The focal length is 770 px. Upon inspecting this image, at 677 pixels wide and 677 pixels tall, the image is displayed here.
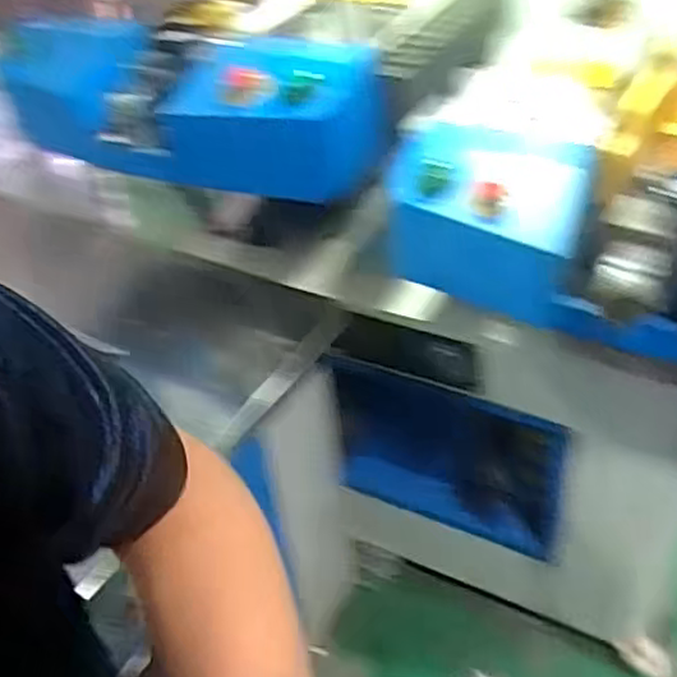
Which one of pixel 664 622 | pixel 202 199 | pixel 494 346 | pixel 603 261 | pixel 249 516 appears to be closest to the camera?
pixel 249 516

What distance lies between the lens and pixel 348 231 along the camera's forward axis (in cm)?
111.5

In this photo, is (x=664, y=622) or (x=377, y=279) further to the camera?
(x=664, y=622)

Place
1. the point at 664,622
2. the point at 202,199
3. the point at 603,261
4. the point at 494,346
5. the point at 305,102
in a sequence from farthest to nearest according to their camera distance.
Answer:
the point at 664,622
the point at 202,199
the point at 494,346
the point at 305,102
the point at 603,261

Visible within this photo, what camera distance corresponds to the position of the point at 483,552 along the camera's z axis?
1403 mm

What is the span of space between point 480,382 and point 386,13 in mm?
513

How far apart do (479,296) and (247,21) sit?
1.605ft

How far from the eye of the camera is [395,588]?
1.476m

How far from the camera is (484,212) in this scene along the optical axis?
0.802 metres

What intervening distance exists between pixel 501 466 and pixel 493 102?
1.854 feet

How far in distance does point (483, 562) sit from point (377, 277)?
60.8 centimetres

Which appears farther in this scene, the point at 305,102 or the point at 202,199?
the point at 202,199

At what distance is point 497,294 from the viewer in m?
0.869

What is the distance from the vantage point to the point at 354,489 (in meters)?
1.417

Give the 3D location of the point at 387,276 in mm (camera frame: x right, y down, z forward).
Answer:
(71, -90, 1118)

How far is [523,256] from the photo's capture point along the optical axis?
2.630 ft

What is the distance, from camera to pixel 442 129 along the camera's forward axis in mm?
860

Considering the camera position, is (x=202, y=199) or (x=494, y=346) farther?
(x=202, y=199)

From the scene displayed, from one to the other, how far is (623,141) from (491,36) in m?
0.339

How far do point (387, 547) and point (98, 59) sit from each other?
984 millimetres

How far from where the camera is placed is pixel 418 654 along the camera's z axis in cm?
147.7

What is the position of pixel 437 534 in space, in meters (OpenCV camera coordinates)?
(0.183, 0.362, 1.421)

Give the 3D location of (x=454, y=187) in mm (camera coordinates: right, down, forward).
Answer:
(124, -162, 827)
